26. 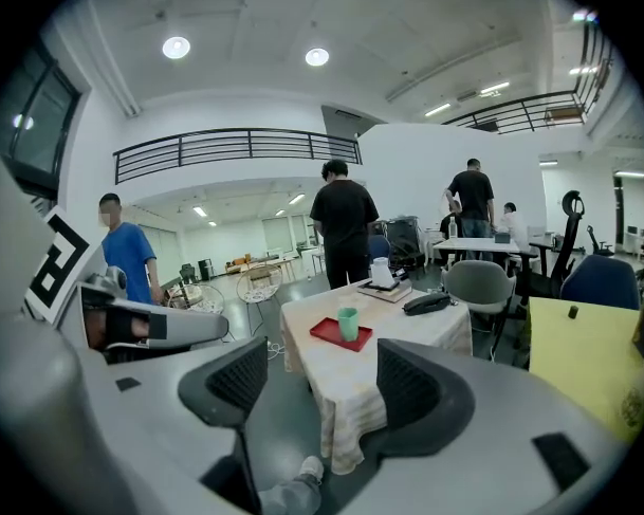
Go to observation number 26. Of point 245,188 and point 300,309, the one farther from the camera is point 245,188.
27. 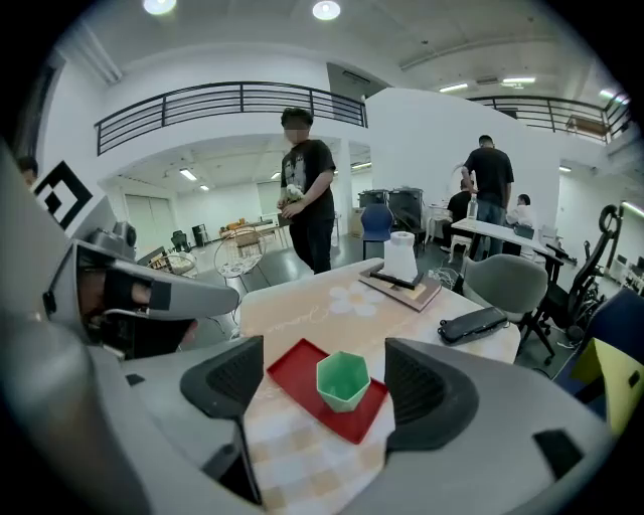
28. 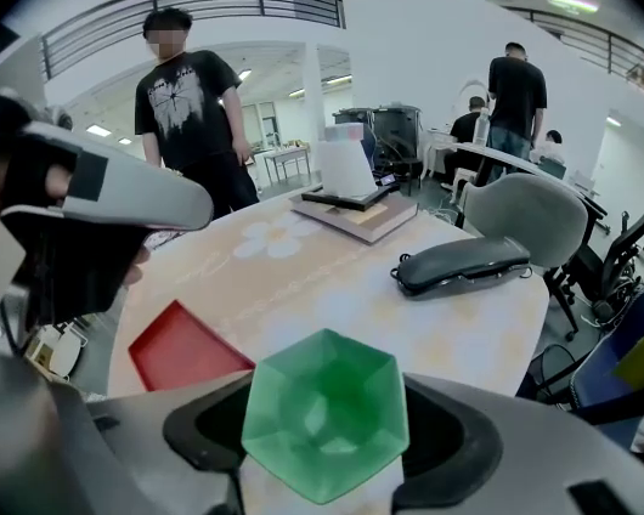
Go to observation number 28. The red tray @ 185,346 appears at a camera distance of 0.17 meters.
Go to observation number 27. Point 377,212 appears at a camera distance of 1.89 meters.
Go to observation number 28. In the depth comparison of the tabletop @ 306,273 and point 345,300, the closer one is point 345,300.
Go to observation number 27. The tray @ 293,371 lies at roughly 0.24 meters from the camera.
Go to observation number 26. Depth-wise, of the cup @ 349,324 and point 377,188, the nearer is the cup @ 349,324.
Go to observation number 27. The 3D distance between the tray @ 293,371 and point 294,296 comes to 0.25 meters.
